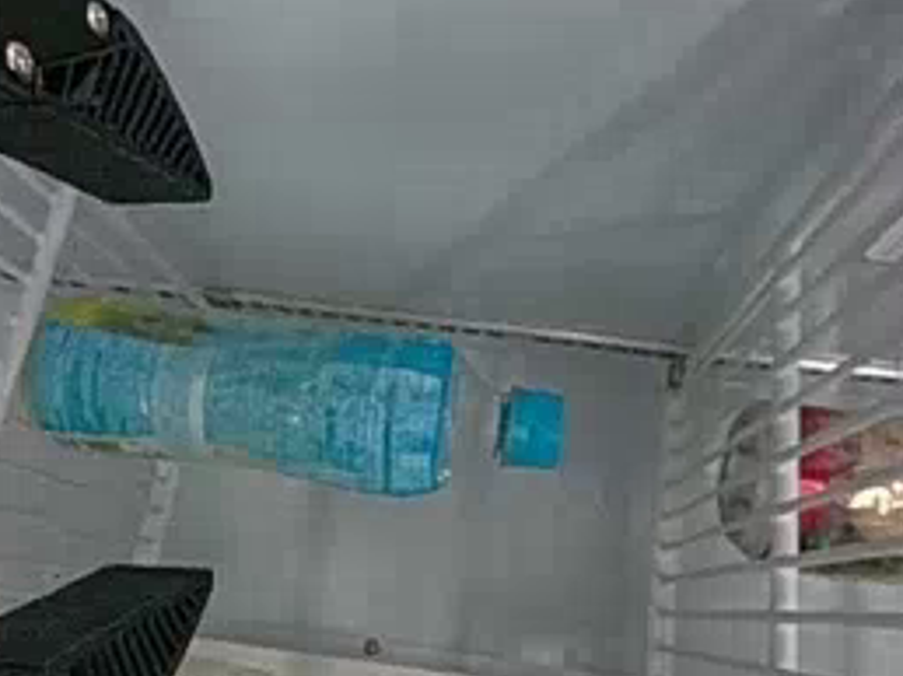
Q1. Any idea how wide the blue-capped bottle is (cm)?
A1. Roughly 5.6 cm.

Q2. Taking depth into account, what's the distance between the blue-capped bottle near column 323, row 404 and the cap near column 530, row 443 (cm)?
A2. Roughly 7.8 cm.

Q3. Can the hand, opened 4 cm, get around the cap near column 530, row 443? Write 1 for yes and 0 for no.
A3. 1

Q4. I'd like the real length of the blue-capped bottle, please. (Unit: cm)
A4. Roughly 20.1 cm.

